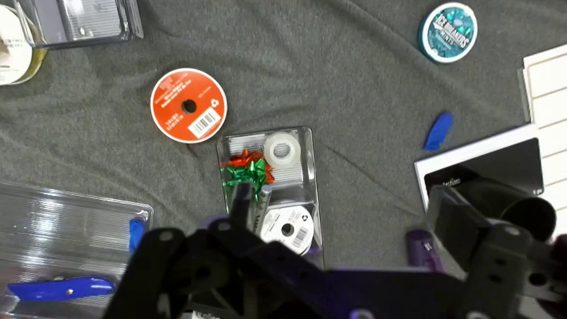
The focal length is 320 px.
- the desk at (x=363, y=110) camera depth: 19.0 inches
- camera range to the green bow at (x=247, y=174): 17.8 inches
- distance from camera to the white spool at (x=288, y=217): 19.4 inches
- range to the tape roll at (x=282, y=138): 18.5 inches
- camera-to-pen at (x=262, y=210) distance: 17.5 inches
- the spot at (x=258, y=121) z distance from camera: 18.7 inches
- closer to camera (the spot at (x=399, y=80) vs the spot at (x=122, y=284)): the spot at (x=122, y=284)
